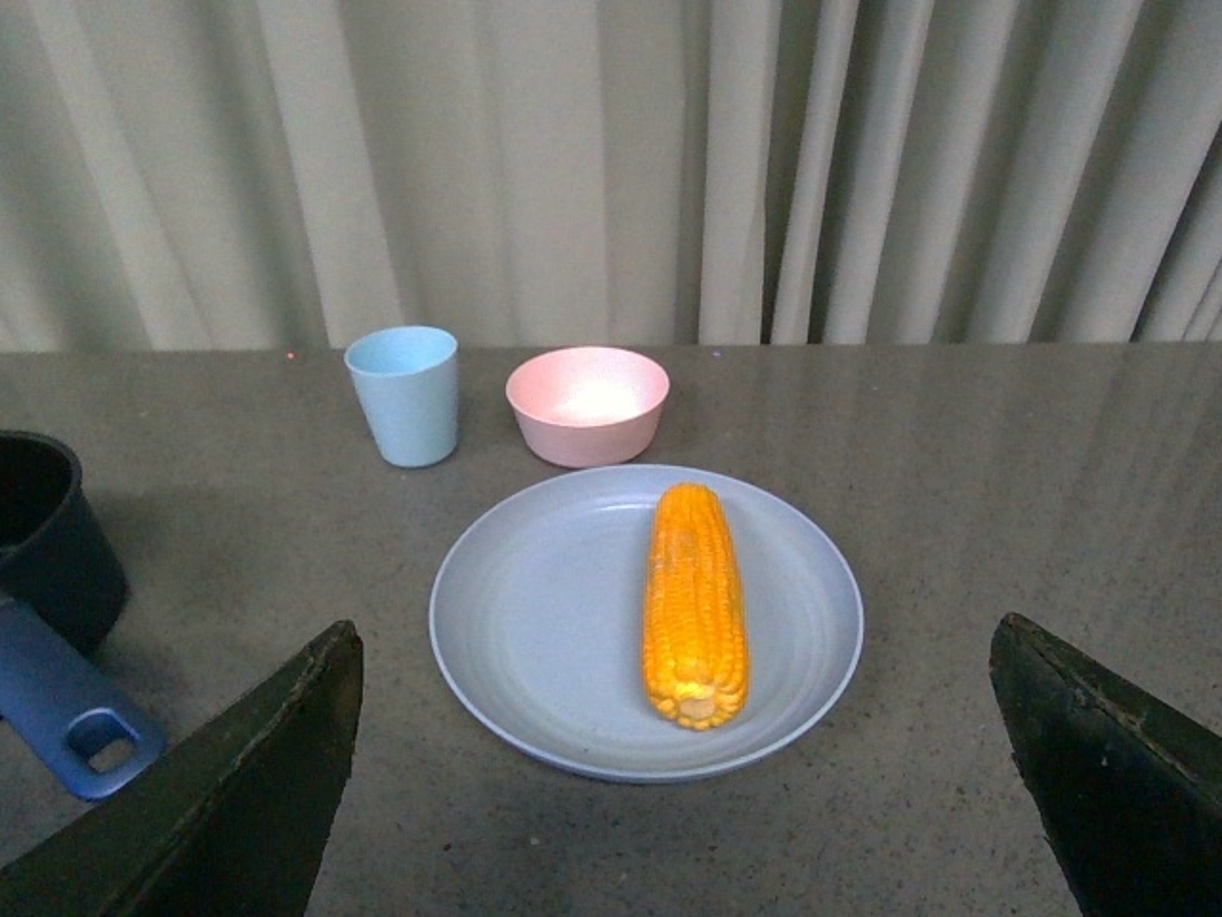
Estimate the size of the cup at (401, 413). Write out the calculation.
Real size ≈ 10.1 cm
Edges: (401, 327), (401, 465)
Size in pixels = 465 - 327 = 138 px
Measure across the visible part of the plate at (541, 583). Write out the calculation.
Real size ≈ 21.5 cm
Edges: (430, 623), (862, 623)
Size in pixels = 862 - 430 = 432 px
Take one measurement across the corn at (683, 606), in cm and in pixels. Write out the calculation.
Real size ≈ 4.7 cm
Edges: (644, 606), (741, 606)
Size in pixels = 741 - 644 = 97 px
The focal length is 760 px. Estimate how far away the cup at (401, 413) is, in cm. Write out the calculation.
Distance = focal length × real size / size in pixels = 760 × 10.1 / 138 = 55.6 cm
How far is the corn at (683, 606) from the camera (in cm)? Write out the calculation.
Distance = focal length × real size / size in pixels = 760 × 4.7 / 97 = 36.8 cm
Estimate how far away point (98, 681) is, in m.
0.275
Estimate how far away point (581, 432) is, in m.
0.516
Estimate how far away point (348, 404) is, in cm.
62.5
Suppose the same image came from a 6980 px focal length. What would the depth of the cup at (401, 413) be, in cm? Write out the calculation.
Distance = focal length × real size / size in pixels = 6980 × 10.1 / 138 = 510.9 cm
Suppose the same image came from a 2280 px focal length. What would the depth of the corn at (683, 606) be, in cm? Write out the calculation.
Distance = focal length × real size / size in pixels = 2280 × 4.7 / 97 = 110.5 cm
